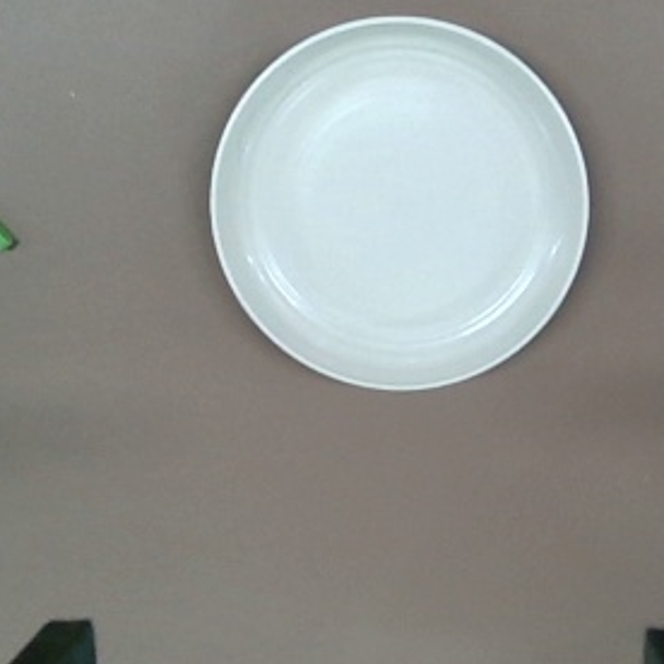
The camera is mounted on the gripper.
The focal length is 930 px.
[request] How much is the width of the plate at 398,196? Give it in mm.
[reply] 200 mm
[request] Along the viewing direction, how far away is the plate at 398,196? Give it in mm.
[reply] 509 mm
